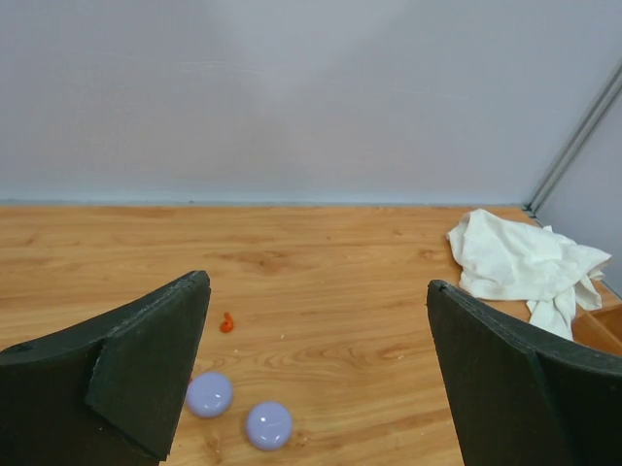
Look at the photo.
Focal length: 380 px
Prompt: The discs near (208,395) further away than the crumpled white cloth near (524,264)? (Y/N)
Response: N.

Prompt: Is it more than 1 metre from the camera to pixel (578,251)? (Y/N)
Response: N.

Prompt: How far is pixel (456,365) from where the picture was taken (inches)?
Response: About 4.5 inches from the camera.

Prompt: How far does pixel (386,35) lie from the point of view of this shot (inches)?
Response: 23.9 inches or so.

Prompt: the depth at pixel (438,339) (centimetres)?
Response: Approximately 13.3 centimetres.

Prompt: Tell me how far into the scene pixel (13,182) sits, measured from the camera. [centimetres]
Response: I'd say 59.7 centimetres.

